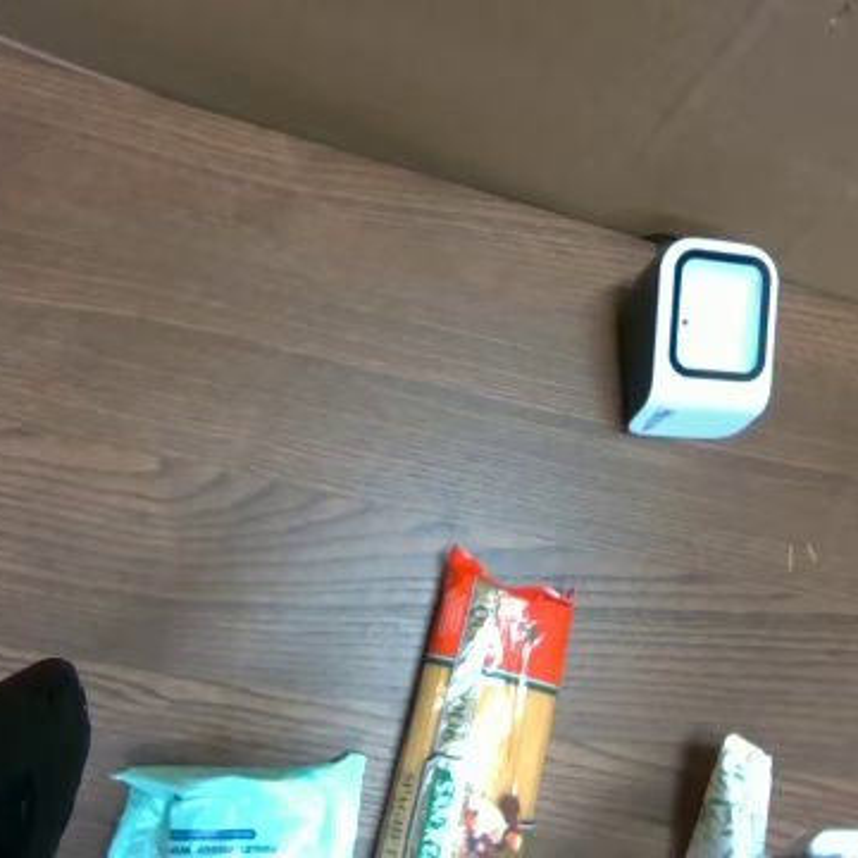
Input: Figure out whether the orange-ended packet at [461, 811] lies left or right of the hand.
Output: Should be left.
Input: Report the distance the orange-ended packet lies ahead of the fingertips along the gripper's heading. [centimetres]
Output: About 22.1 cm along the axis.
